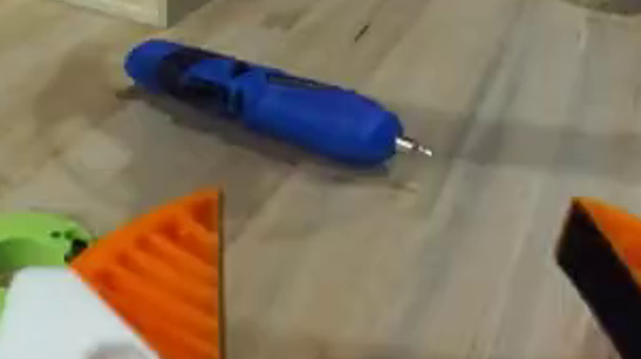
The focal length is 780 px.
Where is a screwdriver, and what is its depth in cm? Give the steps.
Pixel: (295, 110)
Edges: (128, 54), (430, 154)
Span in the image = sqrt((430 - 128)^2 + (154 - 54)^2) = 318 px
Physical span: about 22.6 cm
Distance = focal length * physical span / span in the image = 780 * 22.6 / 318 = 55.4 cm
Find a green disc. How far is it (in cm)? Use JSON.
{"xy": [7, 242], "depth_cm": 40.5}
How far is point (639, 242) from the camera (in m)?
0.172
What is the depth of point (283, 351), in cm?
37.8
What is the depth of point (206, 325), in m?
0.145
